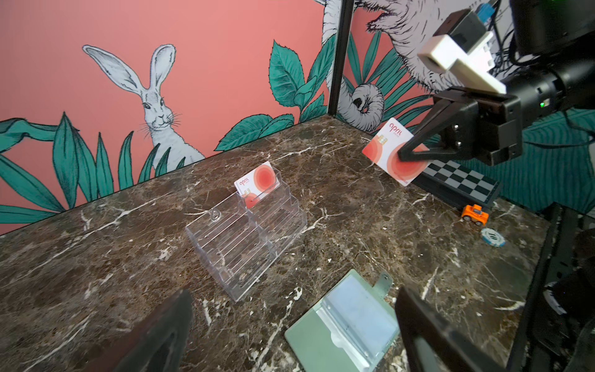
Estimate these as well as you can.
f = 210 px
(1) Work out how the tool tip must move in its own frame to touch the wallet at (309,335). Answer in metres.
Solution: It's 0.028 m to the right, 0.234 m down and 0.114 m forward in the gripper's frame.
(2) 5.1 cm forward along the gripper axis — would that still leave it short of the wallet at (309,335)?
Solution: Yes.
